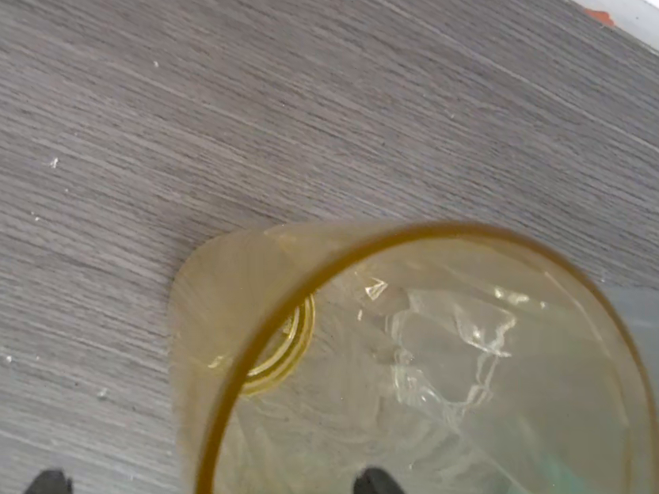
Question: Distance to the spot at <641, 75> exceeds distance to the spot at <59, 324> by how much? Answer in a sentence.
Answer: Measured from the camera, the spot at <641, 75> sits behind the spot at <59, 324> by 108 mm.

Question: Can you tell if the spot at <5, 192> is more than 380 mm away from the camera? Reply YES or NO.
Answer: NO

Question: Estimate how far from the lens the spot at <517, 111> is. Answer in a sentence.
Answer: The distance from the camera to the spot at <517, 111> is 275 mm.

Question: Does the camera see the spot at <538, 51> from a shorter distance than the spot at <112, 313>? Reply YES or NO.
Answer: NO

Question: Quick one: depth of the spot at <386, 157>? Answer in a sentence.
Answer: The spot at <386, 157> has a depth from the camera of 248 mm.

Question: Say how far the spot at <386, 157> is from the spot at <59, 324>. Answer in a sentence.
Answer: In the real scene, the spot at <386, 157> and the spot at <59, 324> are separated by 155 mm, point to point.

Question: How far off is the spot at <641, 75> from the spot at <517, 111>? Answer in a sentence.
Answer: Between the spot at <517, 111> and the spot at <641, 75>, the distance is 74 mm.

